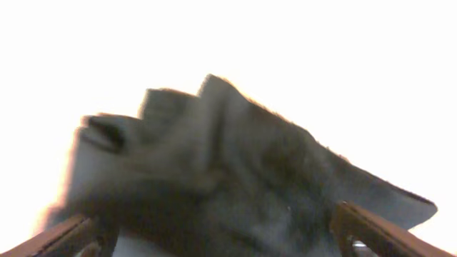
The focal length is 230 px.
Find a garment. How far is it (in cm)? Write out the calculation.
Location: (215, 179)
Edge pixels: (78, 136), (420, 222)
Size in pixels = √((420 - 78)² + (222 - 136)²) = 353 px
True size ≈ 25.5 cm
Distance from the camera = focal length · true size / size in pixels = 230 · 25.5 / 353 = 16.6 cm
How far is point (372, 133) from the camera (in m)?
0.158
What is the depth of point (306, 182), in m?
0.165
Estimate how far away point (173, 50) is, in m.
0.148
